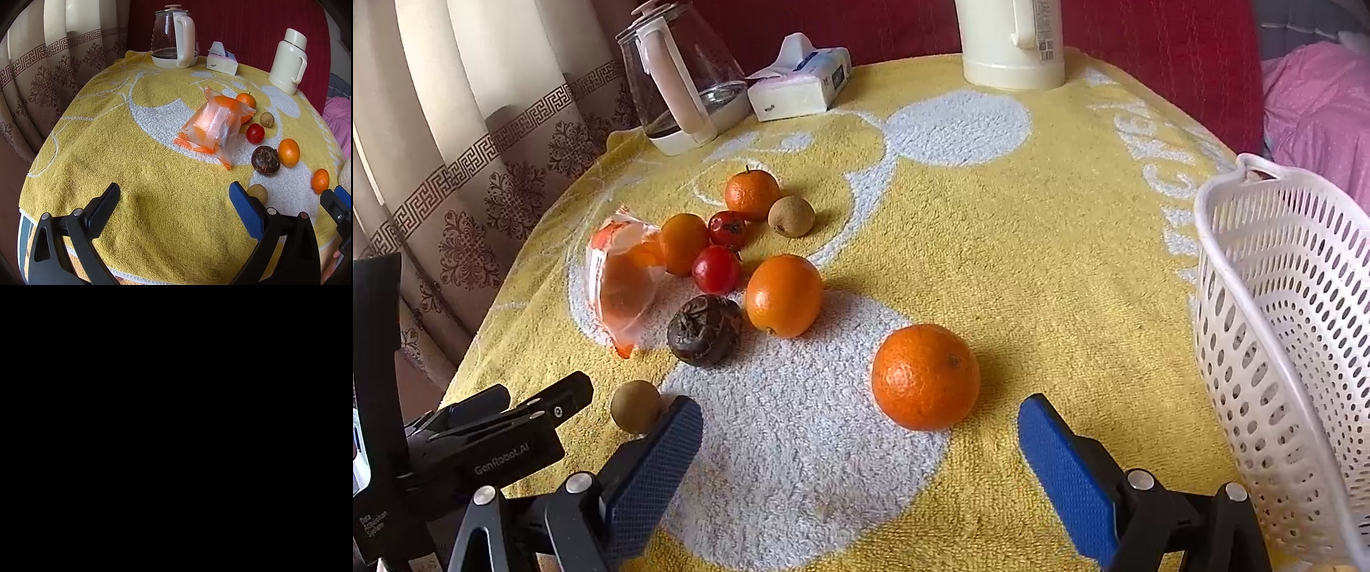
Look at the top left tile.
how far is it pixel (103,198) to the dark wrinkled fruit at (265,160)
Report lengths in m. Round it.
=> 0.17m
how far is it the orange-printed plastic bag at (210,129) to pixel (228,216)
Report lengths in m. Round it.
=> 0.09m
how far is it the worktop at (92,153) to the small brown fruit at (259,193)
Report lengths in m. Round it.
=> 0.20m
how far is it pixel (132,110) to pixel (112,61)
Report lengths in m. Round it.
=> 0.69m
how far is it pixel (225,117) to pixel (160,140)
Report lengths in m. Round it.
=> 0.09m
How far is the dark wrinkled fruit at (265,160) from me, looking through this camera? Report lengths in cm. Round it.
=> 13cm
